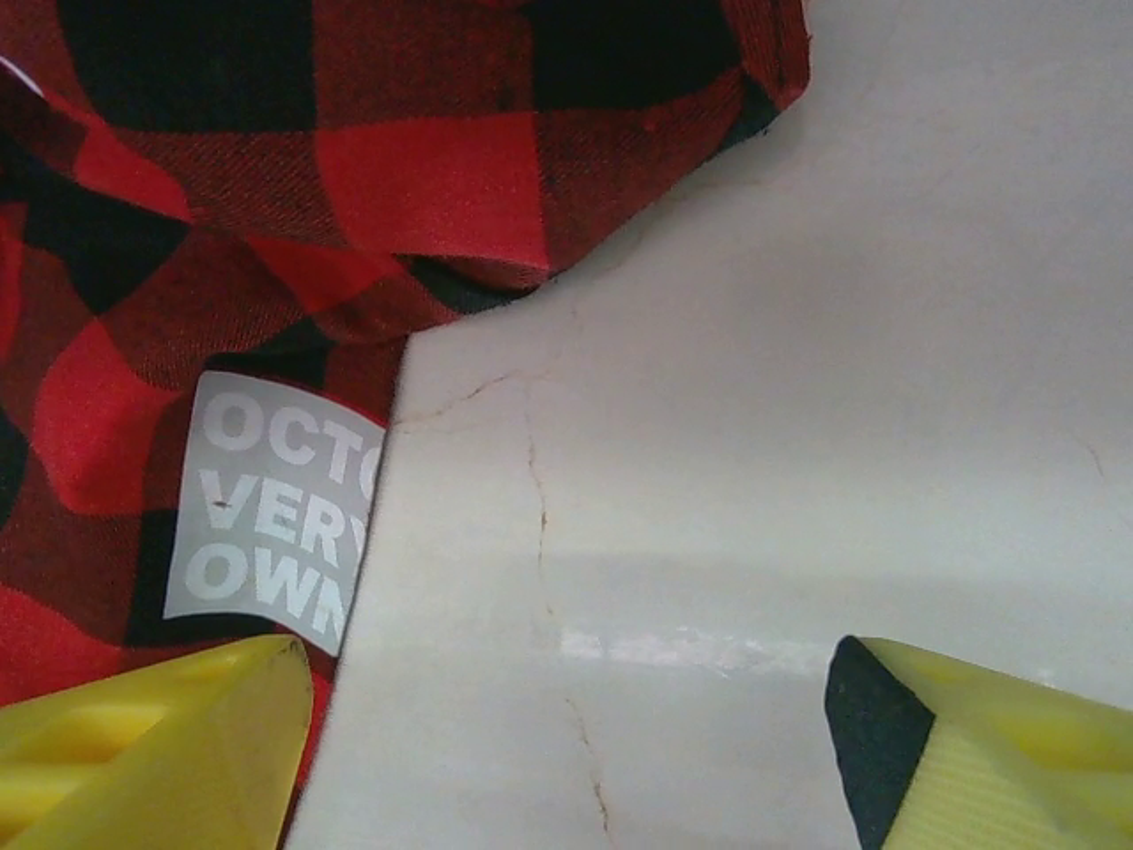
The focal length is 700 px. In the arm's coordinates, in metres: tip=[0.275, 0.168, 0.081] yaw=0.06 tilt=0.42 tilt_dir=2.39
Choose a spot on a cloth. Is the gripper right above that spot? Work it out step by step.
Cloth: at (254, 186)
Going straight down, the gripper lands at: (658, 528)
Error right in the picture ≈ -0.062 m
Error up in the picture ≈ 0.069 m
Picture right, in the arm's axes = (cos(yaw), sin(yaw)) = (cos(0.06), sin(0.06)) = (0.998, 0.060)
Picture up, in the arm's axes = (-sin(yaw), cos(yaw)) = (-0.060, 0.998)
Move = error right × picture right + error up × picture up = -0.062 × (0.998, 0.060) + 0.069 × (-0.060, 0.998) = (-0.066, 0.065) m
Target = tip + move = (0.275, 0.168) + (-0.066, 0.065) = (0.209, 0.233) m
Distance to move = √((-0.066)² + 0.065²) = 0.093 m
Lined up (within 0.02 m)? 0.093 ≥ 0.02, so no
